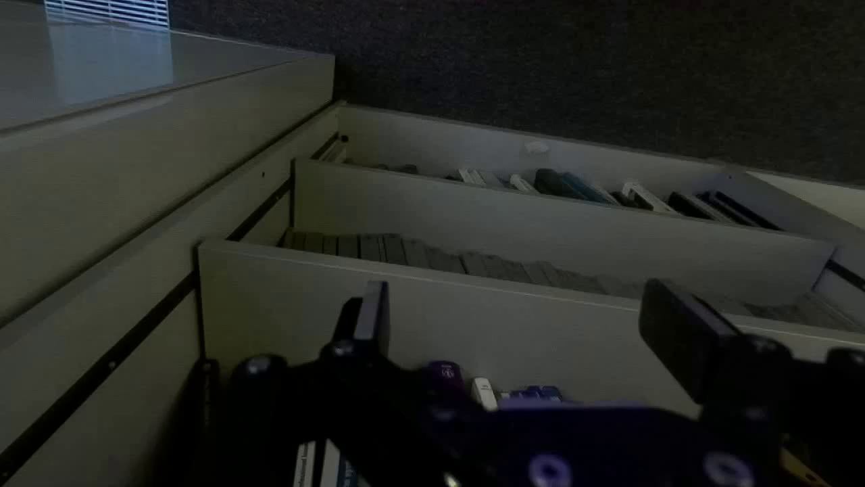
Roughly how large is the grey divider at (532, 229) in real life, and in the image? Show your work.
Real size ~ 96.4 cm
Endpoints: (295, 192), (818, 275)
Size in the image = sqrt((818 - 295)**2 + (275 - 192)**2) = 530 px
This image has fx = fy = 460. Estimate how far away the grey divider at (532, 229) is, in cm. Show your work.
Depth = focal length * real size / size in the image = 460 * 96.4 / 530 = 83.7 cm
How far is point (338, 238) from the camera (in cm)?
89.3
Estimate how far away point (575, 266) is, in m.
0.85
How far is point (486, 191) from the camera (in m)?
0.82
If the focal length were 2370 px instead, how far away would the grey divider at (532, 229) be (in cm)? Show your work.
Depth = focal length * real size / size in the image = 2370 * 96.4 / 530 = 431.1 cm
